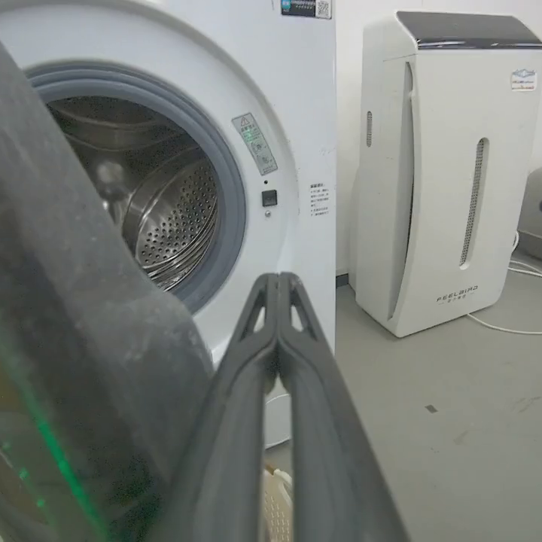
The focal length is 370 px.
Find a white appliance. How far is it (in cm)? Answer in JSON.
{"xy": [451, 62], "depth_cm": 68.9}
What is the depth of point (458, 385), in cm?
81.3
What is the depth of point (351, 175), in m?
1.09
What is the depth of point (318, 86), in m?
0.45
